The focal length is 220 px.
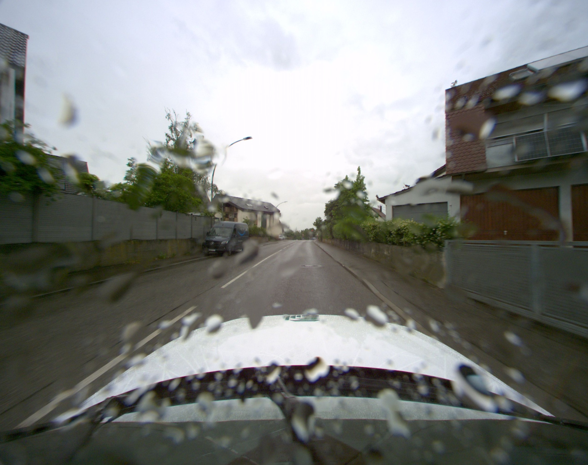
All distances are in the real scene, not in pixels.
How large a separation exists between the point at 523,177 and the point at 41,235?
18856 millimetres

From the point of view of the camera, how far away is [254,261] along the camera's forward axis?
12.1 m

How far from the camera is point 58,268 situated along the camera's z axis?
7623 millimetres

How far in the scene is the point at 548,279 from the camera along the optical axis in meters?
3.33

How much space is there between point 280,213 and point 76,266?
2345 inches

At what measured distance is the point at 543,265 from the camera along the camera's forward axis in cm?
338

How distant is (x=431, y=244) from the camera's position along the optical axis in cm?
619

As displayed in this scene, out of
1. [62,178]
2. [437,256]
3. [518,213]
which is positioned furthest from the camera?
[518,213]

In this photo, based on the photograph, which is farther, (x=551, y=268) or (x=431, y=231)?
(x=431, y=231)

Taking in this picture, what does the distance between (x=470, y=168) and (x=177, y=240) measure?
16739 millimetres

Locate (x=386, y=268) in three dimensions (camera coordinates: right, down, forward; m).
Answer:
(3.34, 1.40, 8.30)

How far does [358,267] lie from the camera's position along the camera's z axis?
8747mm

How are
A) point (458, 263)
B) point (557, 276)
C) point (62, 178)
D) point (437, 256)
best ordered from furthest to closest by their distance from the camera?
point (62, 178) → point (437, 256) → point (458, 263) → point (557, 276)

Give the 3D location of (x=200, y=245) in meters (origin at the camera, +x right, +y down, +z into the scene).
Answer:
(-7.85, 1.12, 17.67)

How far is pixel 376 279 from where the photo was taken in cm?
664

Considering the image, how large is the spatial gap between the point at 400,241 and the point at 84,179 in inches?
505

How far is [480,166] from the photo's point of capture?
939cm

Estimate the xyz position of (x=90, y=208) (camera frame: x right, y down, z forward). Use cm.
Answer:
(-838, -92, 887)

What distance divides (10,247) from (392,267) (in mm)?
12364

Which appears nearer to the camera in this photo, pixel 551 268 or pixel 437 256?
pixel 551 268

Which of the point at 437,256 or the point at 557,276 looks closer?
the point at 557,276

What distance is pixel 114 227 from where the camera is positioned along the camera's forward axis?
9.99m

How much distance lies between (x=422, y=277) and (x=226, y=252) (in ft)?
42.4
